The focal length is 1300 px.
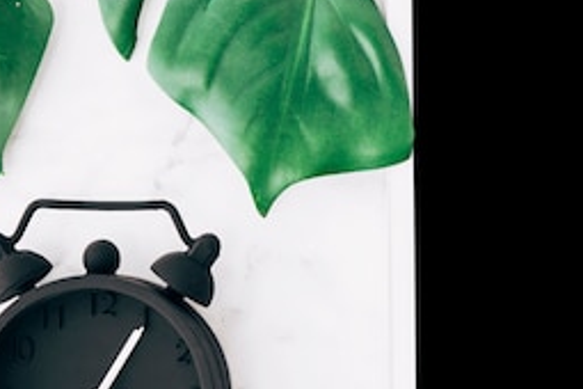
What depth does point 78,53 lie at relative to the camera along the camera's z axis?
76 centimetres

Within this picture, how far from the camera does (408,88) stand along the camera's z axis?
717mm

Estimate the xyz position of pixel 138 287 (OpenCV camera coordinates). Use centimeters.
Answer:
(-8, 5, 71)

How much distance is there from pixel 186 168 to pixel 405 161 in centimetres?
13

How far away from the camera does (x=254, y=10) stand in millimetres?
727

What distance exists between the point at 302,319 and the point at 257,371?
0.04 metres

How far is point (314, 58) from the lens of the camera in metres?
0.72

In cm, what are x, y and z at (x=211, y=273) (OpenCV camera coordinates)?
(-4, 4, 74)

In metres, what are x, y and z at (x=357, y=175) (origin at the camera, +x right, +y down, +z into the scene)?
(0.04, -0.01, 0.74)

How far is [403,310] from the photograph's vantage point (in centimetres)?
72

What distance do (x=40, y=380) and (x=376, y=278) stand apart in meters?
0.20

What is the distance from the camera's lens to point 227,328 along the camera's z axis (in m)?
0.76

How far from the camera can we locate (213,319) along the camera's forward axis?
2.49 feet

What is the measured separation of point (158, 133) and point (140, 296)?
10 cm

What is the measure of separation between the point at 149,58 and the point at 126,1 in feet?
0.11

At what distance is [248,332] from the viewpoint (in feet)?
2.48

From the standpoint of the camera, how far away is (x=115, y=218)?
77 cm

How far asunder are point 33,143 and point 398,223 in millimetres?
219
